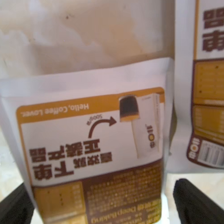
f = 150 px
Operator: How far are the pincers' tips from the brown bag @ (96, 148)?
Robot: 3.7 centimetres.
